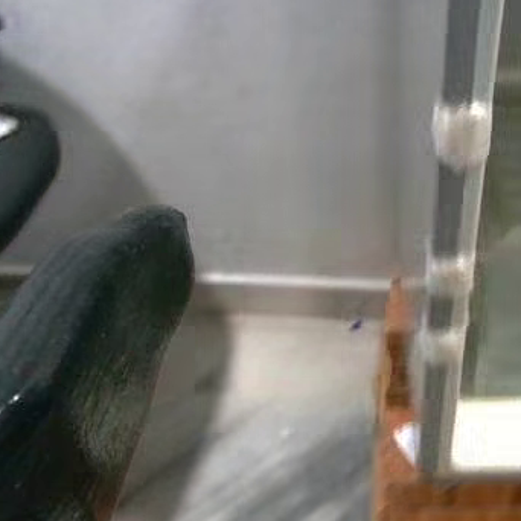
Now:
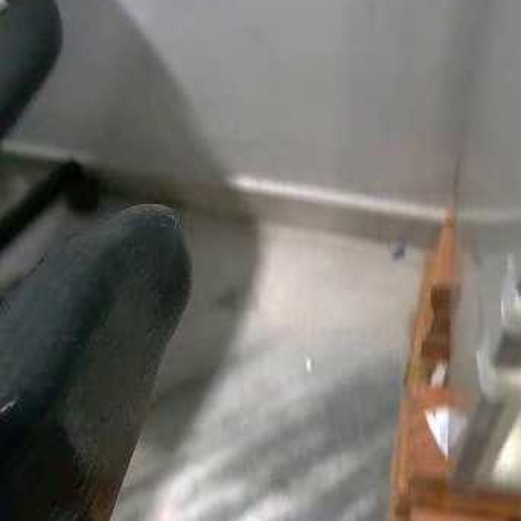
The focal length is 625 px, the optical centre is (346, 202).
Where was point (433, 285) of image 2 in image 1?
[387, 334]
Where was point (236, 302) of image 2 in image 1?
[213, 386]
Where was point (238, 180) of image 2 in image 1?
[209, 276]
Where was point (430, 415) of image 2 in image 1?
[397, 432]
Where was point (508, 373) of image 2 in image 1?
[441, 336]
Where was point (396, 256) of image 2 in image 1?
[355, 328]
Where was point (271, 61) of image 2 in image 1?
[233, 164]
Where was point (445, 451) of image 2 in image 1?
[413, 459]
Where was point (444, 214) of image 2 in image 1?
[390, 281]
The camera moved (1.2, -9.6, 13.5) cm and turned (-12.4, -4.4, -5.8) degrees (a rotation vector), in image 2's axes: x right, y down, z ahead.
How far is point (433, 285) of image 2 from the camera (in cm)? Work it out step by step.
Match in image 1: (387, 334)
Lens distortion: small
Without the rotation = (387, 334) rotated by (12.4, 4.4, 5.8) degrees = (428, 203)
Parallax in y = 203 − 285 = -82 px
Pixels from centre = 203 − 202 = 1 px
Depth = (focal length × move down − pixels from centre × move ahead) / parallax = (625 × (-9.6) − 1 × 13.5) / (-82) = (-6000 − 13.5) / (-82) = -6013.5 / (-82) = 73.3 cm
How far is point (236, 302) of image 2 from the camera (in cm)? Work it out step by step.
Match in image 1: (213, 386)
Lens distortion: small
Without the rotation = (213, 386) rotated by (12.4, 4.4, 5.8) degrees = (256, 233)
Parallax in y = 233 − 302 = -69 px
Pixels from centre = 233 − 202 = 31 px
Depth = (focal length × move down − pixels from centre × move ahead) / parallax = (625 × (-9.6) − 31 × 13.5) / (-69) = (-6000 − 418.5) / (-69) = -6418.5 / (-69) = 93.0 cm
